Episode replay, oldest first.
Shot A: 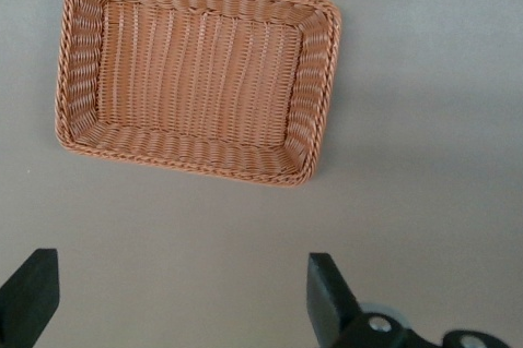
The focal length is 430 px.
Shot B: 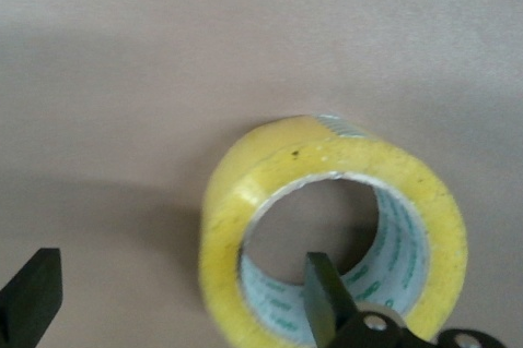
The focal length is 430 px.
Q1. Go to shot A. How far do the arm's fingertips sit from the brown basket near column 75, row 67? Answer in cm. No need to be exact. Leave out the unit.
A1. 44

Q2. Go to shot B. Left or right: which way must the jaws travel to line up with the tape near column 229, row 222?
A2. right

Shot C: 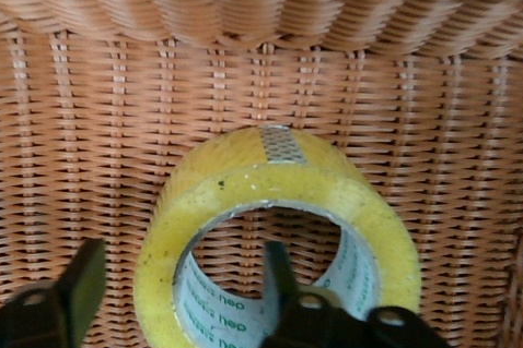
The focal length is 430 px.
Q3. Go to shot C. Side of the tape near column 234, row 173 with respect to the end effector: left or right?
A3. right

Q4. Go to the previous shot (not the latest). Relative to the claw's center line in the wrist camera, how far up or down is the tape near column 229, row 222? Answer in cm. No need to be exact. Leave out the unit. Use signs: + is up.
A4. 2

